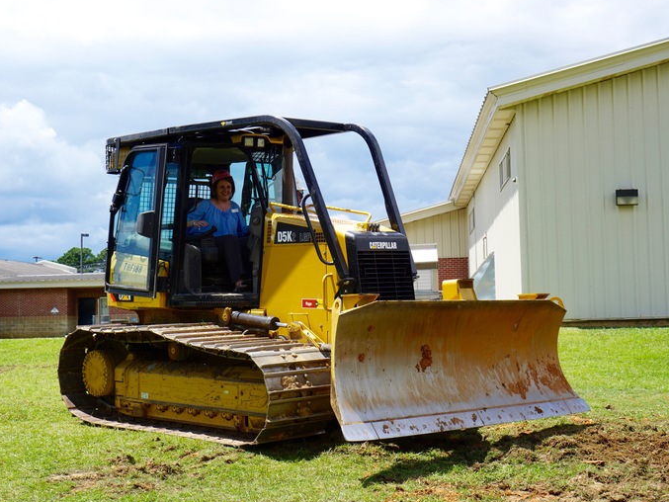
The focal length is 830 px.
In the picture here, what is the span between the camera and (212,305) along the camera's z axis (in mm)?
8231

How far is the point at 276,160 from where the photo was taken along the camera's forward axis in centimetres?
855

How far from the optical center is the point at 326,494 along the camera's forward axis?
5.36 meters

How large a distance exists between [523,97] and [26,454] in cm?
1212

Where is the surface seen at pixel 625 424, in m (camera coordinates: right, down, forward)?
(2.52, 1.51, 7.26)

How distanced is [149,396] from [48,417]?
136cm

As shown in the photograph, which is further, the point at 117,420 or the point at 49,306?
the point at 49,306

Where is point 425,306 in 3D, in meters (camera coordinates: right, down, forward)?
(0.73, 0.45, 6.69)

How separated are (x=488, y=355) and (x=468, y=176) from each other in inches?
647

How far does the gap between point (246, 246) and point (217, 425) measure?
1.81 meters

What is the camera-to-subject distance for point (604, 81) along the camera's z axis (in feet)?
53.4

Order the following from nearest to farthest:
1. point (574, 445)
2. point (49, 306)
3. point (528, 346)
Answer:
point (574, 445) → point (528, 346) → point (49, 306)

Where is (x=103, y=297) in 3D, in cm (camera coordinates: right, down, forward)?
(-1042, 212, 3703)

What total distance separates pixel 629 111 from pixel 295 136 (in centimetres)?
1091

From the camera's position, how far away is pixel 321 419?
6804mm

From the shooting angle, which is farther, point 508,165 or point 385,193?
point 508,165

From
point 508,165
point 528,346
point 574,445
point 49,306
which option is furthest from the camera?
point 49,306

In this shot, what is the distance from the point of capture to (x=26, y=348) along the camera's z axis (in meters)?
19.4

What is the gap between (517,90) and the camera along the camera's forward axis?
16008 millimetres

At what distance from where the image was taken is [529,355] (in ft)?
24.9

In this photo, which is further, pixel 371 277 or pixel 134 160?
pixel 134 160

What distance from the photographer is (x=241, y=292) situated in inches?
320

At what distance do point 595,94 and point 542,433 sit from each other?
10927 mm
